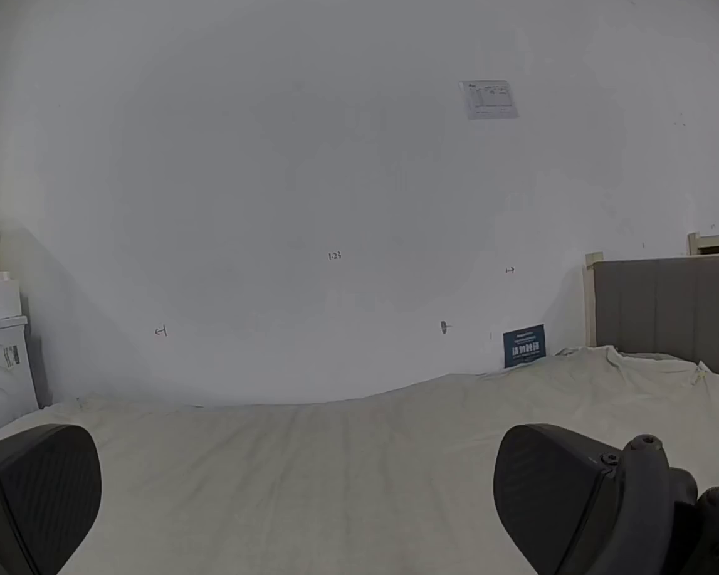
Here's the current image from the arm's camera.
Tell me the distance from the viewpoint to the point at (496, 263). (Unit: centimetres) 120.6 centimetres
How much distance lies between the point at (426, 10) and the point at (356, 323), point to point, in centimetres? 125.7 centimetres
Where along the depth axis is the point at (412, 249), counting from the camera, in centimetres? 117.8 centimetres
